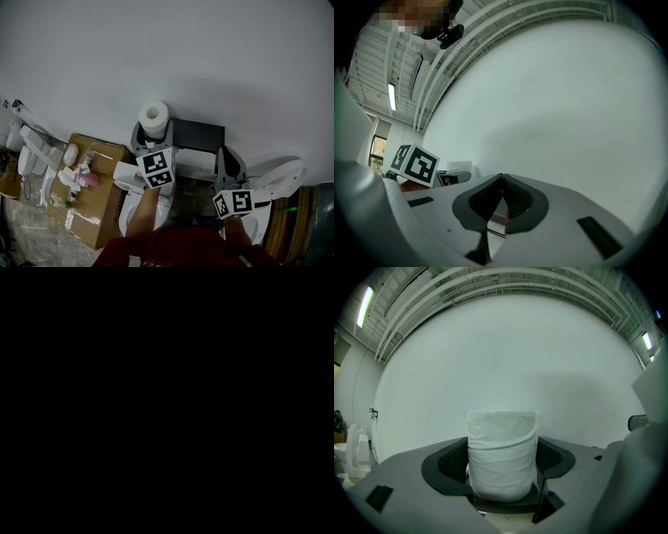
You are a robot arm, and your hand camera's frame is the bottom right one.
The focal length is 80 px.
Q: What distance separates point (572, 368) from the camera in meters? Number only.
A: 0.177
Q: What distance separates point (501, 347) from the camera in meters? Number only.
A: 0.223
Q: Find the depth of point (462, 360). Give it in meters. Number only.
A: 0.232
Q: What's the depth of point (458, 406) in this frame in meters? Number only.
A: 0.193
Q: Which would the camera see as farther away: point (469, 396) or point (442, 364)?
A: point (442, 364)
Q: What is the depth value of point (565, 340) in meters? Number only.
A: 0.199
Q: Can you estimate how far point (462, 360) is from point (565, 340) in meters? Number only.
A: 0.376
